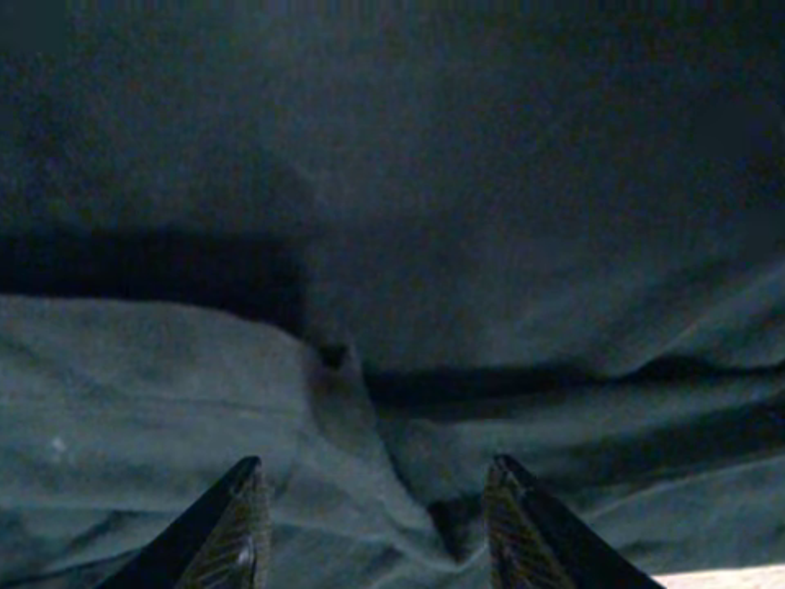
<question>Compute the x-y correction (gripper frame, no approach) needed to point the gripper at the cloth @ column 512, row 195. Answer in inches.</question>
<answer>right: 1.4 inches, then up: 1.4 inches</answer>
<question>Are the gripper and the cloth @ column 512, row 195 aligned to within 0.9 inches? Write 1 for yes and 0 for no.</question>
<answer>0</answer>
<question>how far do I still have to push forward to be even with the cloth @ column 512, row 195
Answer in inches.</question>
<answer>2.6 inches</answer>
